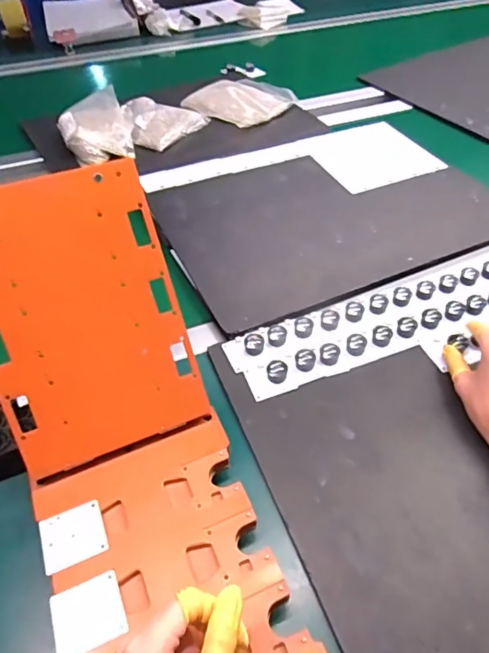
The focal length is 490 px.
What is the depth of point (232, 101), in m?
0.950
